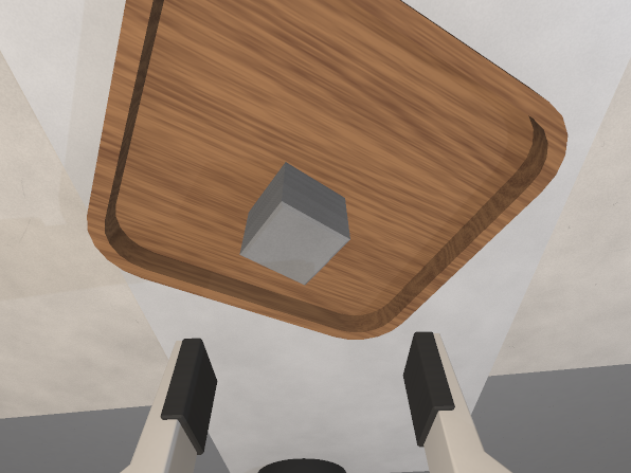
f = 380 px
Operator: From the camera, how far is the spot at pixel (1,188)?
Robot: 16.3 centimeters.
Operator: Guess how far the block at (295,225) is from the lens.
Robot: 13.3 centimeters.
Operator: How far back is the spot at pixel (33,319) relative to the tray at (324,115), as seen by the camera?
Robot: 7.9 centimeters.
Operator: Which is farther from the spot the photo was taken from, the spot at pixel (383,26) or the spot at pixel (86,458)?
Robot: The spot at pixel (86,458).
Operator: For this image, is the spot at pixel (568,434) less than 82 centimeters away from the camera?
Robot: Nope.
Operator: How far from the camera would you say the spot at pixel (403,404) is?
Robot: 28.8 centimeters.
Operator: Give me the depth of the spot at pixel (326,144).
Robot: 14.6 centimeters.
